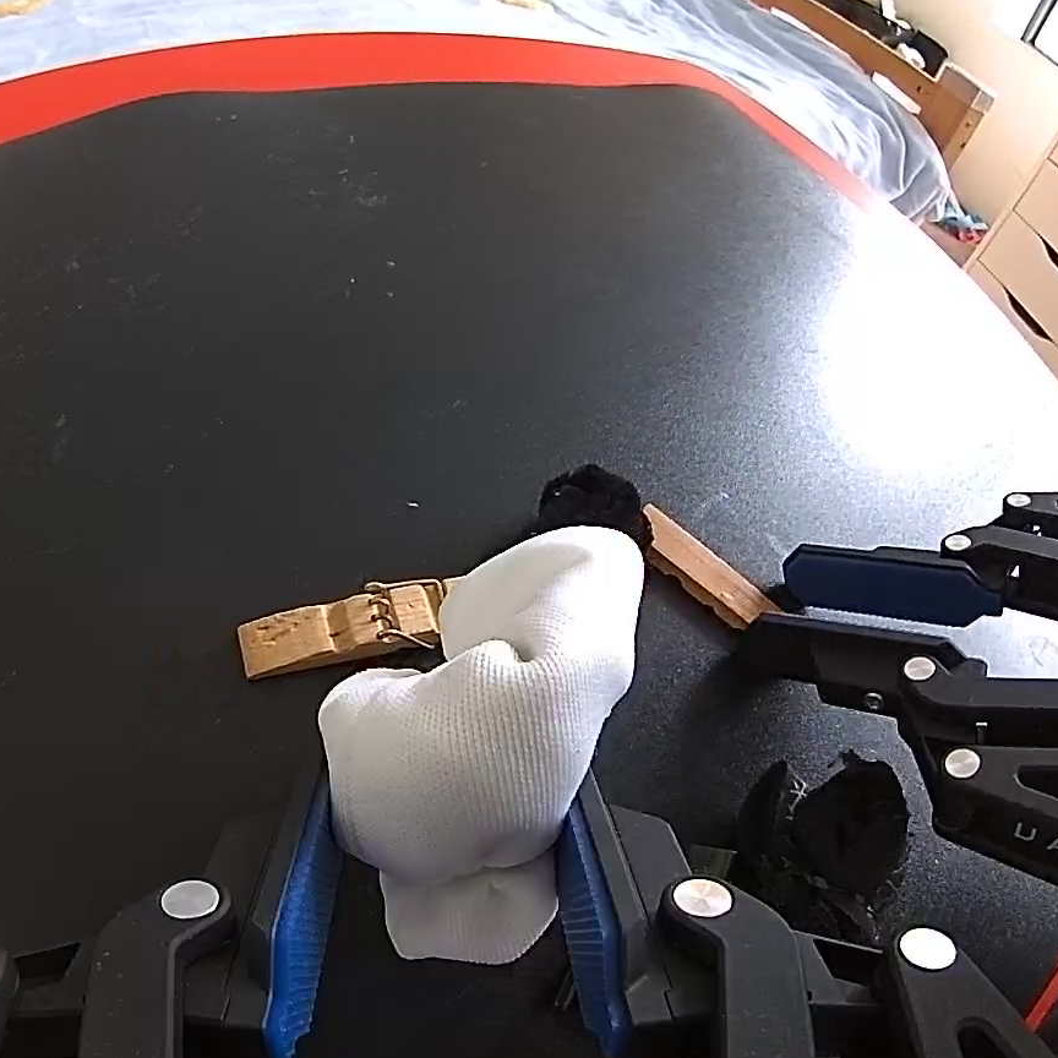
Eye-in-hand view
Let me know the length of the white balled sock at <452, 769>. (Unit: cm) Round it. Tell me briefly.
About 7 centimetres.

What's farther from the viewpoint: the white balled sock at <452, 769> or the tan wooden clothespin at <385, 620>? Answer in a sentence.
The tan wooden clothespin lies farther out.

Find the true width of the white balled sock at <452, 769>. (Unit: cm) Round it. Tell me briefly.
3 centimetres

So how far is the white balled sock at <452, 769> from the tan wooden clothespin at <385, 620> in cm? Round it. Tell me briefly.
Best guess: 7 centimetres.

